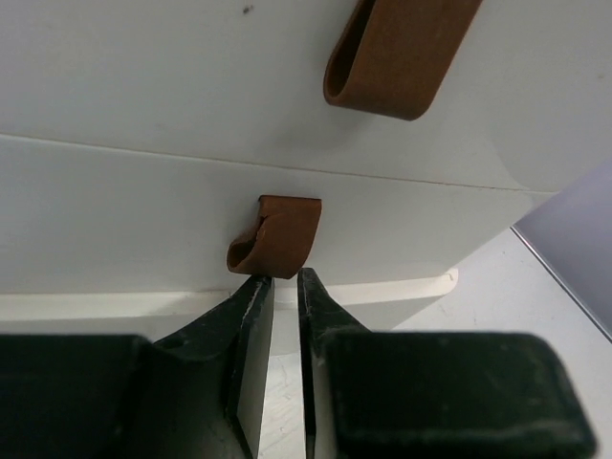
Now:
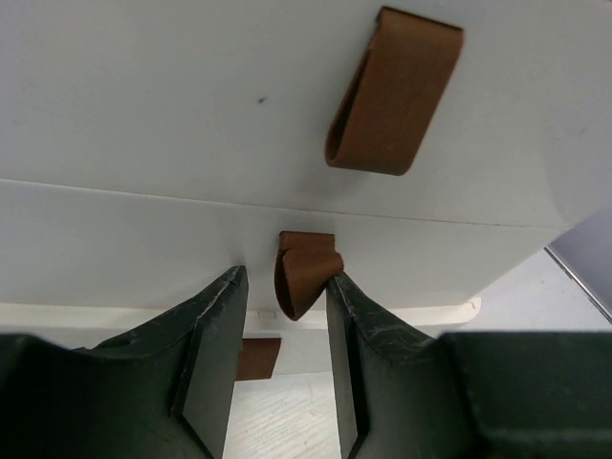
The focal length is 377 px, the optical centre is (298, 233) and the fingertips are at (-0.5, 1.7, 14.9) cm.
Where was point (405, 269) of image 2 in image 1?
[391, 238]
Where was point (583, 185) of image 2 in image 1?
[582, 142]
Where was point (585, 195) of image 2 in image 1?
[580, 154]
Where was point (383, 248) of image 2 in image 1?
[371, 214]
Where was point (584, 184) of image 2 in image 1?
[583, 141]
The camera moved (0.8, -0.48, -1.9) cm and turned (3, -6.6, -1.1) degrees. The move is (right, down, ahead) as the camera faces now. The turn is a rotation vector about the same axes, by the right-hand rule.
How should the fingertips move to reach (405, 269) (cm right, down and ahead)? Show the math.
Same point in image 1: (391, 238)
Lens distortion: small
Corrected for the turn = (391, 238) rotated by (-3, 6.6, 1.1) degrees = (439, 261)
Disparity in x = 439 - 405 = 34 px
Pixels from centre = 439 - 298 = 141 px
Depth = (focal length · move right - pixels from centre · move ahead) / disparity = (377 · 0.8 - 141 · (-1.9)) / 34 = (301.6 - (-267.9)) / 34 = 569.5 / 34 = 16.8 cm
Right of the camera = (x - centre x) · depth / focal length = (405 - 298) · 16.8 / 377 = 4.8 cm
Down from the camera = (y - centre y) · depth / focal length = (269 - 233) · 16.8 / 377 = 1.6 cm
Offset = (right, down, depth) - fingertips = (4.8, 1.6, 16.8) - (-0.5, 1.7, 14.9) = (5.3, -0.1, 1.9) cm
Between the fingers? no
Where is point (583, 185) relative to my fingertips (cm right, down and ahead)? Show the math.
Same point in image 1: (582, 142)
Lens distortion: small
Corrected for the turn = (582, 142) rotated by (-3, 6.6, 1.1) degrees = (655, 161)
Disparity in x = 655 - 583 = 72 px
Pixels from centre = 655 - 298 = 357 px
Depth = (focal length · move right - pixels from centre · move ahead) / disparity = (377 · 0.8 - 357 · (-1.9)) / 72 = (301.6 - (-678.3)) / 72 = 979.9 / 72 = 13.6 cm
Right of the camera = (x - centre x) · depth / focal length = (583 - 298) · 13.6 / 377 = 10.3 cm
Down from the camera = (y - centre y) · depth / focal length = (185 - 233) · 13.6 / 377 = -1.7 cm
Offset = (right, down, depth) - fingertips = (10.3, -1.7, 13.6) - (-0.5, 1.7, 14.9) = (10.8, -3.4, -1.3) cm
Between the fingers? no
